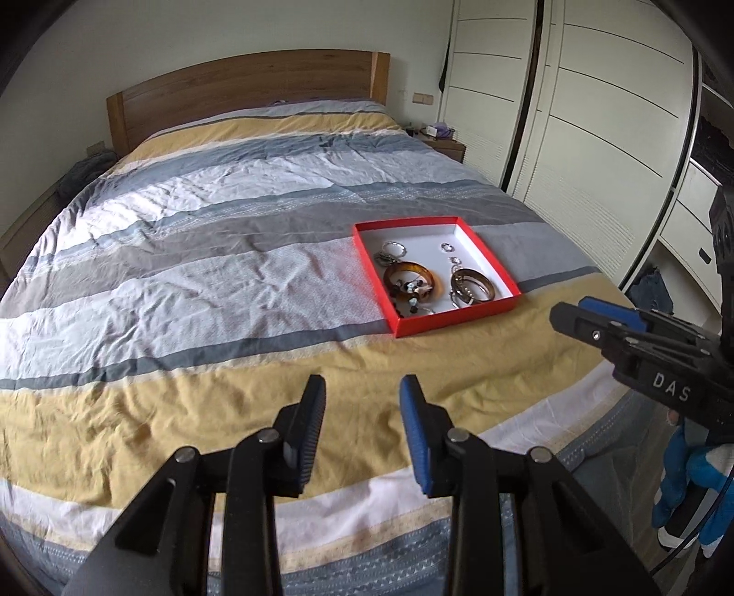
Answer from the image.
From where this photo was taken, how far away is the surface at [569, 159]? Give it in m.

Its depth is about 0.956 meters.

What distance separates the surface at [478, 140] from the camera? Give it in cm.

About 150.9 centimeters.

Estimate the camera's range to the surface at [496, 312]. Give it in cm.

It's roughly 38.2 centimeters from the lens.

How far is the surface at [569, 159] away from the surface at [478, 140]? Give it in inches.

I get 28.2 inches.

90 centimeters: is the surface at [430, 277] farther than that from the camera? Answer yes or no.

No

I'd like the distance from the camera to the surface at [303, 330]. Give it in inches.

13.6 inches from the camera.

